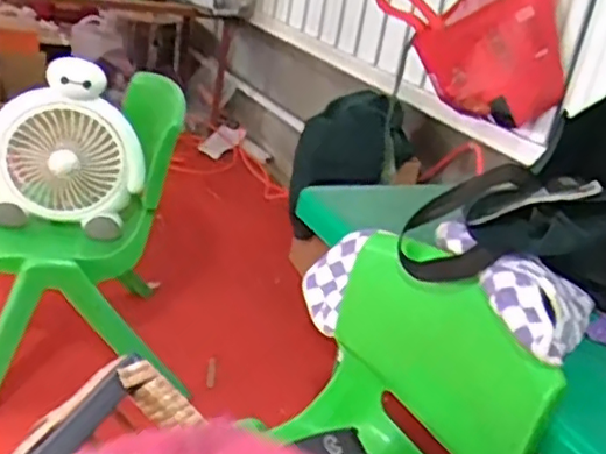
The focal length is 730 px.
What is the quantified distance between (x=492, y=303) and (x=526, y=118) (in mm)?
761

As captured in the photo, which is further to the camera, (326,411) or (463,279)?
(326,411)

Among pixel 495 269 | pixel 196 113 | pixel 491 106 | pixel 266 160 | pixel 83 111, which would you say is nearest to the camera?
pixel 495 269

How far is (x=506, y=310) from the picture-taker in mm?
637

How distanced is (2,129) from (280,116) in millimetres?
1256

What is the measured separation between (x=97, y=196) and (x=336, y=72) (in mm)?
907

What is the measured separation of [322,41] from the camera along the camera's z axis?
2106 millimetres

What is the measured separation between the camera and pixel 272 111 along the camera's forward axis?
2.378 meters

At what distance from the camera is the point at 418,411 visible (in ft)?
2.578

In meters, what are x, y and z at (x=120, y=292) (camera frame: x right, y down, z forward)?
(-0.401, 0.145, 1.594)

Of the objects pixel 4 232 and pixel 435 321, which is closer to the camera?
pixel 435 321

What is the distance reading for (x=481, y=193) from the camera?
0.742 meters

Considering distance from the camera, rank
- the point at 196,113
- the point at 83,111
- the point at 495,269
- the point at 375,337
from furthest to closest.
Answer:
the point at 196,113, the point at 83,111, the point at 375,337, the point at 495,269

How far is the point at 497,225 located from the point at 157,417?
0.479 m

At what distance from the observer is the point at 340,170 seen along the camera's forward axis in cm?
148.9

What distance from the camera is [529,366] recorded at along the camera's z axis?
0.618m

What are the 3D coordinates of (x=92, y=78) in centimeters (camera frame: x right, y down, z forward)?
(-34.0, -24.0, 117.2)

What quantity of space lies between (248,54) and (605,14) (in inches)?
63.19

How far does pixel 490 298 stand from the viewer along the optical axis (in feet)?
2.181

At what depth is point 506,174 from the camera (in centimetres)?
71.6

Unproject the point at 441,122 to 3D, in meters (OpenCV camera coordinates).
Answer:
(0.293, -0.222, 1.548)

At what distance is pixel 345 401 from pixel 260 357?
534mm

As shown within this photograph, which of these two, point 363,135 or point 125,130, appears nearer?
point 125,130
